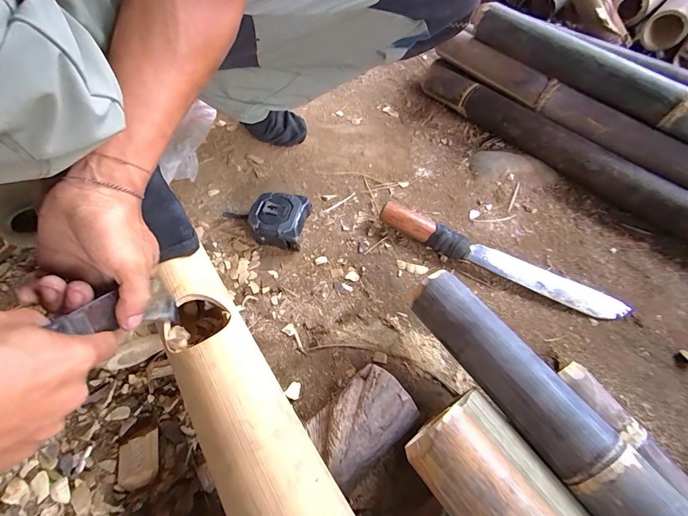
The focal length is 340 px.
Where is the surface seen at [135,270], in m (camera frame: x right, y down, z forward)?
(-0.161, 0.009, 0.263)

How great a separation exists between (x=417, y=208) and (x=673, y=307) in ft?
1.198

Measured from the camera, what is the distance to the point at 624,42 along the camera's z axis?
73.3 centimetres

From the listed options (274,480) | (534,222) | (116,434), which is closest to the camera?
(274,480)

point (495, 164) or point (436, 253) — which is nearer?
point (436, 253)

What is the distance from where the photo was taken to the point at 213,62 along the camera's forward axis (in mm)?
290

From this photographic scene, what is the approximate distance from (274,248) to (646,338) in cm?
49.9

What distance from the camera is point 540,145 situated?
0.581 m

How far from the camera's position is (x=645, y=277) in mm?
484

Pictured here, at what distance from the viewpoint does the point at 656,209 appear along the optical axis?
511mm

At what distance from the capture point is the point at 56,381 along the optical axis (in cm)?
20.0

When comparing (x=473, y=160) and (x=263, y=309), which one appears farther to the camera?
(x=473, y=160)

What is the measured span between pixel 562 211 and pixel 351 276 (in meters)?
0.371

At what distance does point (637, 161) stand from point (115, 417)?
2.608ft

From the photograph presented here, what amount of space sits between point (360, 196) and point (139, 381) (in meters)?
0.398

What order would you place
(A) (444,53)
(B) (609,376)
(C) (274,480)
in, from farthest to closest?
(A) (444,53) > (B) (609,376) > (C) (274,480)

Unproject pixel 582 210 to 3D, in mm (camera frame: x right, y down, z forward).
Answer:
(392, -78, 562)

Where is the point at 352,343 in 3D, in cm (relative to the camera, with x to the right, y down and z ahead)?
(1.1, 10.8, 43.1)

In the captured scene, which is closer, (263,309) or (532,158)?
(263,309)

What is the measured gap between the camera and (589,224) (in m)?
0.539

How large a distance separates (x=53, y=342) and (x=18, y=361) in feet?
0.065

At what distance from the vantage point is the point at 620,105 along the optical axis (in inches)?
21.05

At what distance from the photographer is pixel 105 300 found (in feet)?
0.869
